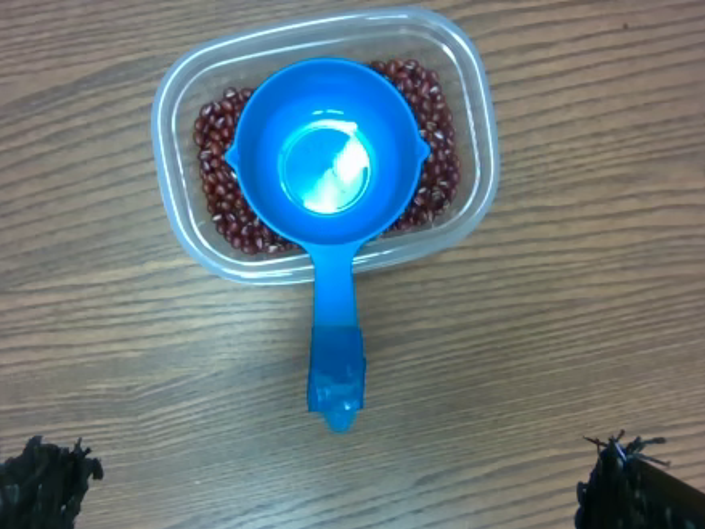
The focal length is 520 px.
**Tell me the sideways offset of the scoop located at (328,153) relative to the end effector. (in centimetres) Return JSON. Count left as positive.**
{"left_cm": 0.7}

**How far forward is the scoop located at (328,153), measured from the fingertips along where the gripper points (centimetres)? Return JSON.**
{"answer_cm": 20.7}

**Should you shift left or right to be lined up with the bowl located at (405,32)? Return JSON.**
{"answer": "right"}

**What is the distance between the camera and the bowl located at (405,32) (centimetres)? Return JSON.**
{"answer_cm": 24.2}

